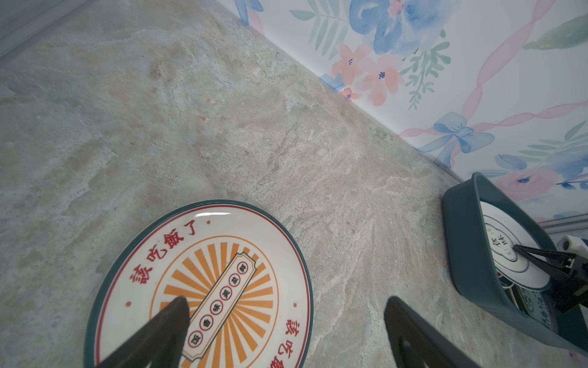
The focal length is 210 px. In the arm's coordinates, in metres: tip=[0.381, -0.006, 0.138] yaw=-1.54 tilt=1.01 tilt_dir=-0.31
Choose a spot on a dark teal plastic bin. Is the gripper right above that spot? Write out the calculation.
Dark teal plastic bin: at (476, 281)
Spot straight below the gripper: (229, 299)
Offset right in the image ~ 0.386 m
Offset up in the image ~ 0.019 m
Image right, in the arm's axes = (cos(yaw), sin(yaw)) = (cos(-1.54), sin(-1.54)) = (0.031, -1.000)
Image up, in the arm's axes = (-sin(yaw), cos(yaw)) = (1.000, 0.031)
Move = offset right * image right + offset up * image up = 0.386 * (0.031, -1.000) + 0.019 * (1.000, 0.031) = (0.031, -0.385) m
Target = tip + move = (0.381, -0.006) + (0.031, -0.385) = (0.412, -0.391) m
Length of the move = sqrt(0.031**2 + (-0.385)**2) = 0.386 m
Lined up (within 0.02 m)? 0.386 >= 0.02, so no
